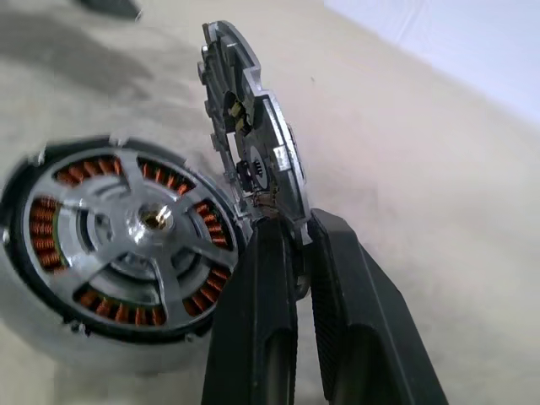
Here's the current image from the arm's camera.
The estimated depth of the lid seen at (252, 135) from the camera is 10.1 centimetres.
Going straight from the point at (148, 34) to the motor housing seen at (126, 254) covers 23.6 centimetres.
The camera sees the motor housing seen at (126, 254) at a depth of 11.6 centimetres.
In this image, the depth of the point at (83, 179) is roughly 12.7 centimetres.
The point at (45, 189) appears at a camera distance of 11.5 centimetres.
